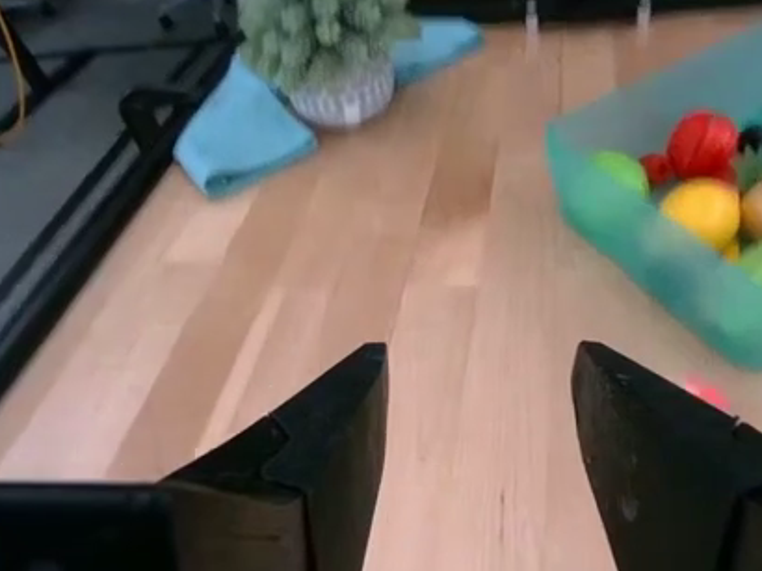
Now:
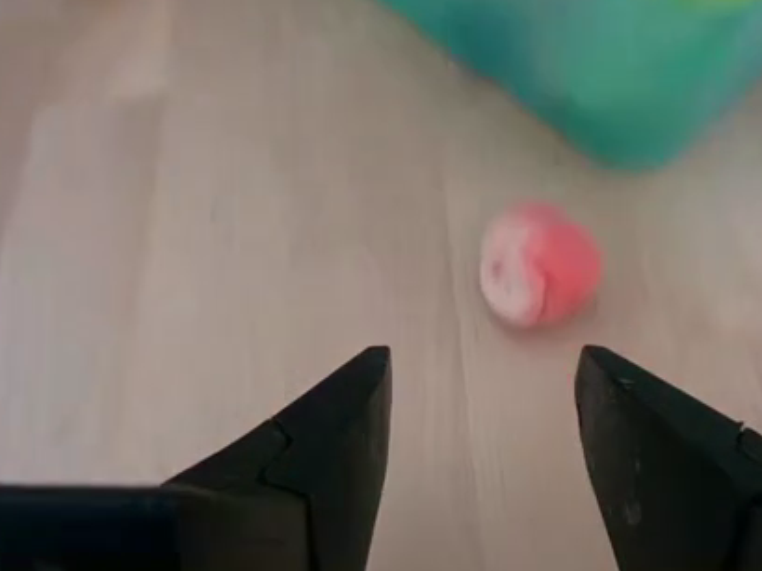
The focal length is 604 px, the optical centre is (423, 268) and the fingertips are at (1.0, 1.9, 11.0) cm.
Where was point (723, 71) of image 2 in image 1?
out of view
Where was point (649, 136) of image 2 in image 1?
out of view
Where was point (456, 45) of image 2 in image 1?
[651, 288]
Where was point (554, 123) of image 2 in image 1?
[709, 338]
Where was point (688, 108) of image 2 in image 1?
out of view
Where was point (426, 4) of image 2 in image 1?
[638, 265]
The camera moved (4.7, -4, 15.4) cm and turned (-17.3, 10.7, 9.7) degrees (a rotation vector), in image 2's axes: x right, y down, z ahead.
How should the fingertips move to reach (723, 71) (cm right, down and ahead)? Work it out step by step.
Match in image 1: out of view, so can't triangulate
Estimated depth ≈ 13.4 cm
Right of the camera = (x − centre x) × depth / focal length = (723 − 423) × 13.4 / 604 = 6.7 cm
Down from the camera = (y − centre y) × depth / focal length = (71 − 268) × 13.4 / 604 = -4.4 cm
From the fingertips = (right, down, depth) − fingertips = (6.7, -4.4, 13.4) − (1.0, 1.9, 11.0) = (5.7, -6.3, 2.4) cm
Between the fingers? no
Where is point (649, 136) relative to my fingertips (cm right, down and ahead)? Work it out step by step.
Match in image 1: out of view, so can't triangulate
Estimated depth ≈ 15.8 cm
Right of the camera = (x − centre x) × depth / focal length = (649 − 423) × 15.8 / 604 = 5.9 cm
Down from the camera = (y − centre y) × depth / focal length = (136 − 268) × 15.8 / 604 = -3.5 cm
From the fingertips = (right, down, depth) − fingertips = (5.9, -3.5, 15.8) − (1.0, 1.9, 11.0) = (4.9, -5.4, 4.8) cm
Between the fingers? no
